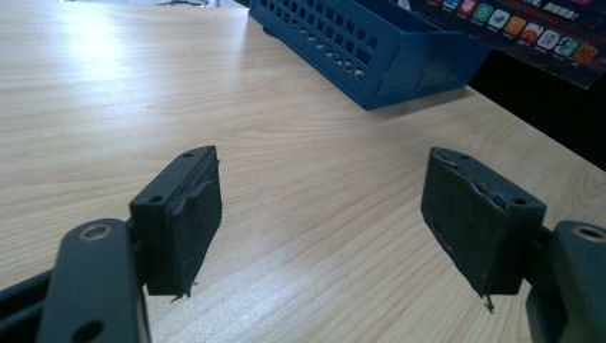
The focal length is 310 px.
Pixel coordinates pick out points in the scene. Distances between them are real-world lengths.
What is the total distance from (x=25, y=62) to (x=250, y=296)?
0.27m

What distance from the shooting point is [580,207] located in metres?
0.33

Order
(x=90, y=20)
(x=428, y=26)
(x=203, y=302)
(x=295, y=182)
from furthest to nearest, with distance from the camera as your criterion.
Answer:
(x=428, y=26)
(x=90, y=20)
(x=295, y=182)
(x=203, y=302)

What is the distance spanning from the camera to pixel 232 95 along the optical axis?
0.977 ft

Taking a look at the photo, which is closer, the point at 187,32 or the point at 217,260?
the point at 217,260

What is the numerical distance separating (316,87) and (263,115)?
9.6 cm

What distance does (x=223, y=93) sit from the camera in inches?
11.61

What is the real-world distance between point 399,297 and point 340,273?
39 mm

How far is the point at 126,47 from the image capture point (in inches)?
12.01

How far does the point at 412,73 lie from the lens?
0.36 m

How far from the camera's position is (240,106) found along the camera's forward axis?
0.29 metres

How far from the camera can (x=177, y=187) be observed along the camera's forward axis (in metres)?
0.08

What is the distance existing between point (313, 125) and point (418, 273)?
0.16 m

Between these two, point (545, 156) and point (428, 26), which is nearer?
point (545, 156)

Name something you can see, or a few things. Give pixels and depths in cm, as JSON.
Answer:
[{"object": "table", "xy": [107, 43], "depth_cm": 30.1}]

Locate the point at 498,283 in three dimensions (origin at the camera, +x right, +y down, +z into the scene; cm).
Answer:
(4.8, 2.8, 7.6)

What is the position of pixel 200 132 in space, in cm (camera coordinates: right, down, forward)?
(-8.2, -3.2, 24.8)

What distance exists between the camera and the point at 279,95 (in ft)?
1.06
